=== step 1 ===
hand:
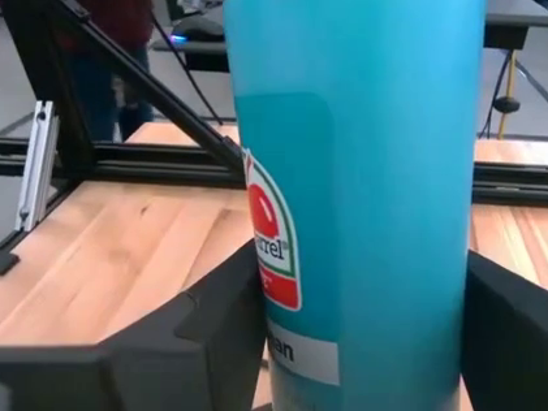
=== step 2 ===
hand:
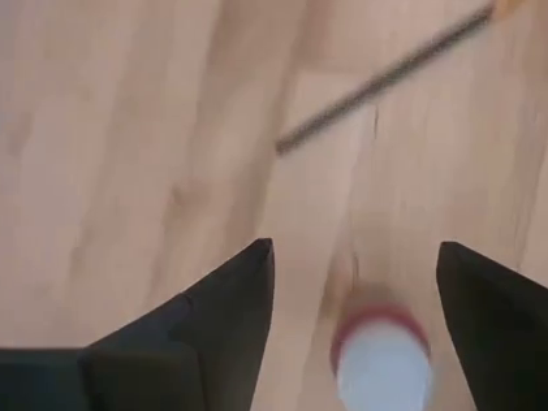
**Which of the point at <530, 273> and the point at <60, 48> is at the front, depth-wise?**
The point at <530, 273>

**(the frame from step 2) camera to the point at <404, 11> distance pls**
21.5cm

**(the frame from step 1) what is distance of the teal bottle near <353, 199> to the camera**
6.8cm

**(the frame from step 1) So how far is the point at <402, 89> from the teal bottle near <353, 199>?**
1.9cm

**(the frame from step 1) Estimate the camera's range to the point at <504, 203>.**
47.8cm

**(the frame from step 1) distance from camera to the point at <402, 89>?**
6.3cm

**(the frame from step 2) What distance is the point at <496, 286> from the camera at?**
7.3cm

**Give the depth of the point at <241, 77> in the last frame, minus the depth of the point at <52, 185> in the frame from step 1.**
-31.2cm

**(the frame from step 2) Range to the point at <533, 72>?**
19.9cm

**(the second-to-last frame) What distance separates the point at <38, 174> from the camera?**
50.8cm

